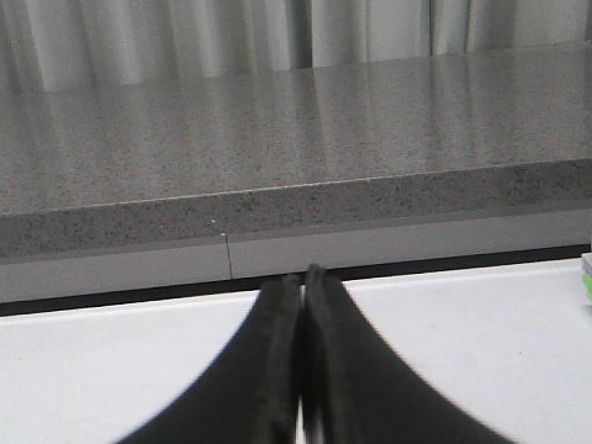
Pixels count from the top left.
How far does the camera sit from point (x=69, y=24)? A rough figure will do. 107cm
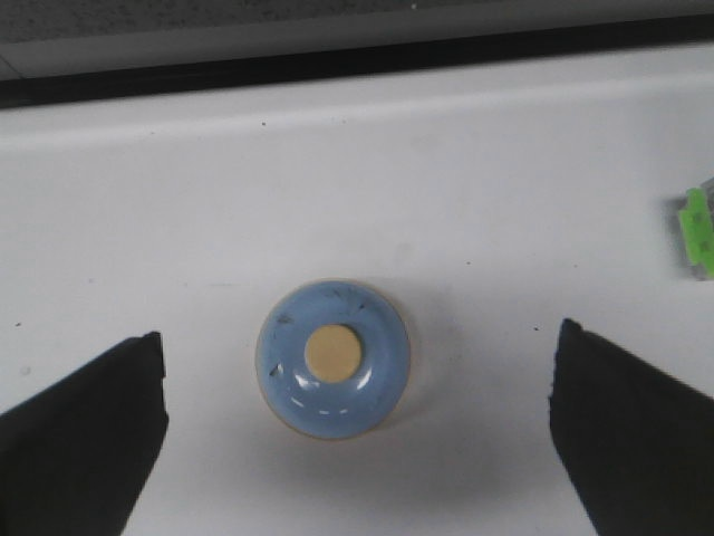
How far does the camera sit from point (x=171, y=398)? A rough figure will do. 23cm
